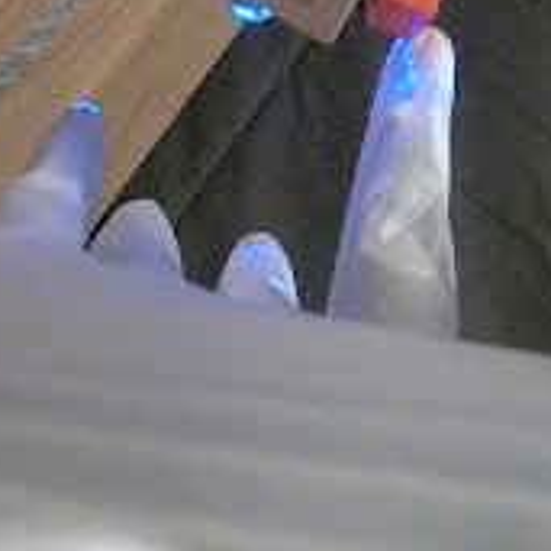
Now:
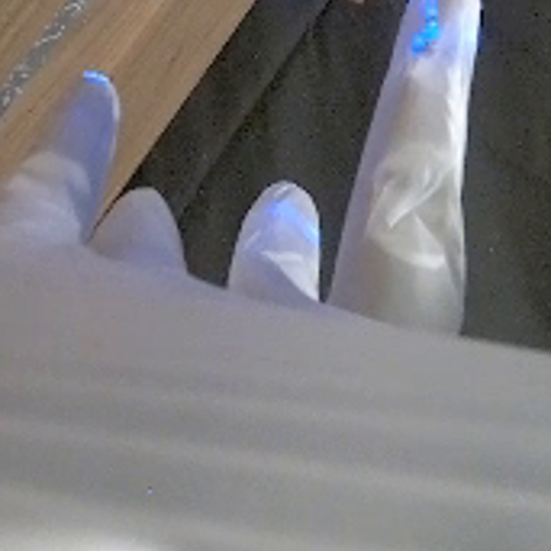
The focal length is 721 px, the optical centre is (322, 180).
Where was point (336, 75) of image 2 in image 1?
[311, 121]
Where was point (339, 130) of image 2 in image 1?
[314, 175]
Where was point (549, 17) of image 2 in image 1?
[527, 65]
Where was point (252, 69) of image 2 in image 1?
[225, 114]
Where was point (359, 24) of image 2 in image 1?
[334, 70]
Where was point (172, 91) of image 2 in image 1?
[139, 136]
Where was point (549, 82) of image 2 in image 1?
[528, 130]
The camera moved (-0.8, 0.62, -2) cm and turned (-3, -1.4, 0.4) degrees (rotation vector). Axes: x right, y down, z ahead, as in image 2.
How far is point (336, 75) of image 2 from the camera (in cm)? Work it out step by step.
In image 1: (311, 121)
Lens distortion: small, but non-square pixels can throw off triangulation
Depth ≈ 64.7 cm
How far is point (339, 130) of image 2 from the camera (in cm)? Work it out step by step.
In image 1: (314, 175)
Lens distortion: small
Without the rotation = (314, 175) rotated by (3, 1.4, -0.4) degrees = (331, 137)
Parallax in x = 331 - 339 = -8 px, too small to triangulate
Depth ≈ 63.7 cm
